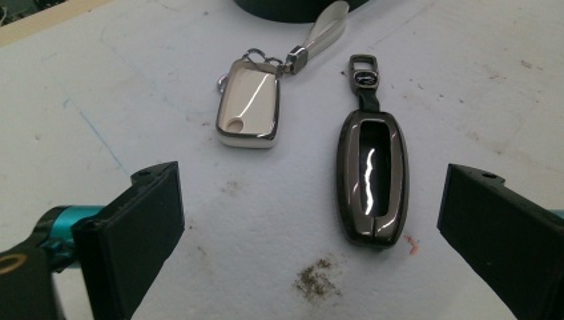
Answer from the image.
- Looking at the picture, what's the actual width of the small metal key fob located at (373, 175) in cm? Number only.
= 4.0
- Estimate the camera's range to the small metal key fob located at (373, 175). Answer in cm. Number only.
= 16.5
